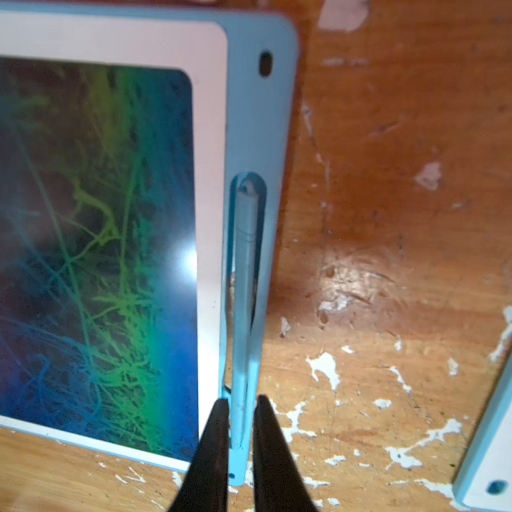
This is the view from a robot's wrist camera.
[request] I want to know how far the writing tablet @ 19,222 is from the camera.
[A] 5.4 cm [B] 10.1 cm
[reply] B
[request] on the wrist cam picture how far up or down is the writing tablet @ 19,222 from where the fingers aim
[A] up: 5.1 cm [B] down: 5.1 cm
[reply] A
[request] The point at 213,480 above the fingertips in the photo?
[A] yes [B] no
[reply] B
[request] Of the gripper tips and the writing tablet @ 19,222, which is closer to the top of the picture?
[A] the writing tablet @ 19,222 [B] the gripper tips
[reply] A
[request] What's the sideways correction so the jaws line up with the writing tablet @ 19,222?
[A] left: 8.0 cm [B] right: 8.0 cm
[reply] A
